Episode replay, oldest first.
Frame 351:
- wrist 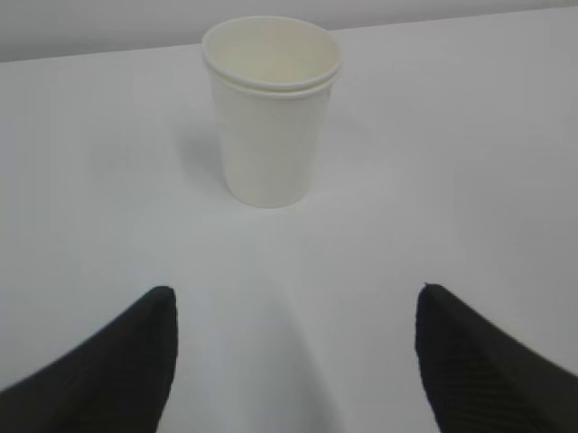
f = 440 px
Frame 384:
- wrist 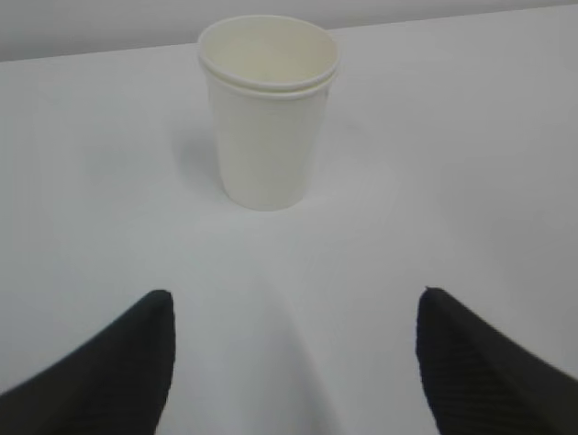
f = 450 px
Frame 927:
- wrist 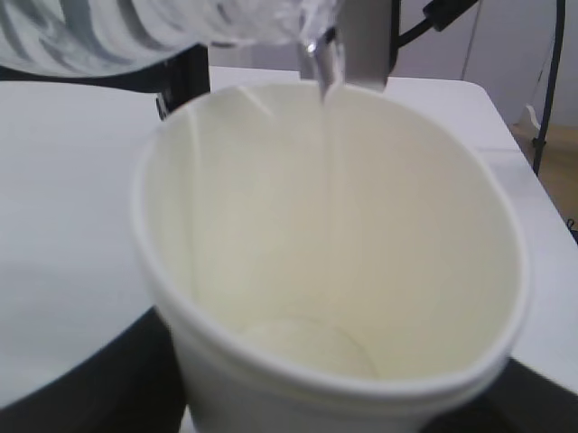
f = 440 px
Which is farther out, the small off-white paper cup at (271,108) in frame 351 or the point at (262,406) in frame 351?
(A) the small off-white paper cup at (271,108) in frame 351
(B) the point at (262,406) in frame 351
(A) the small off-white paper cup at (271,108) in frame 351
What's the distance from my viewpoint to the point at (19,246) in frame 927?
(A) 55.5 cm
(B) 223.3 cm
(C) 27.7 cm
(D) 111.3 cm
(C) 27.7 cm
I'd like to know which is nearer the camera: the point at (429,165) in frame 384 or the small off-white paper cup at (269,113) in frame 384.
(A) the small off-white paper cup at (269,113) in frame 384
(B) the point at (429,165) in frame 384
(A) the small off-white paper cup at (269,113) in frame 384
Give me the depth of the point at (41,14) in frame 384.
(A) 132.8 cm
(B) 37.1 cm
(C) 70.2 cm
(B) 37.1 cm
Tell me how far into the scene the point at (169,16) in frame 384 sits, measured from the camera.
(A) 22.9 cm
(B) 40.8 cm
(B) 40.8 cm
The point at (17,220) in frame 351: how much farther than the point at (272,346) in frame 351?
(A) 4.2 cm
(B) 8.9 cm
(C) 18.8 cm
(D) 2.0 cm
(A) 4.2 cm
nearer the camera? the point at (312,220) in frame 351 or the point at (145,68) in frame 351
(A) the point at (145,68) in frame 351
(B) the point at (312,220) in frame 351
(B) the point at (312,220) in frame 351
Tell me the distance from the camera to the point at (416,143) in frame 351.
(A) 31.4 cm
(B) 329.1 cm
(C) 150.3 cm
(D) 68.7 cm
(A) 31.4 cm
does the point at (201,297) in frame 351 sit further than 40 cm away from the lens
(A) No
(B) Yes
(A) No
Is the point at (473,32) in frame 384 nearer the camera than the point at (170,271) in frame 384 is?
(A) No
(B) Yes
(A) No
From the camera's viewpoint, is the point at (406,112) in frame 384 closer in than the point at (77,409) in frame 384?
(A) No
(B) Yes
(A) No
